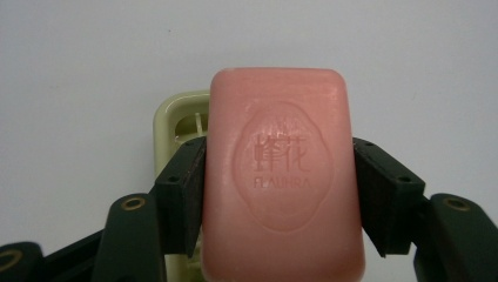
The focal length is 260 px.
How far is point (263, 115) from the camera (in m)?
0.085
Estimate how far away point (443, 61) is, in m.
0.223
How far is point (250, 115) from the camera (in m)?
0.085
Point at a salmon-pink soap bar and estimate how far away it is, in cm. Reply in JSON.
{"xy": [282, 223], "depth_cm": 7.7}
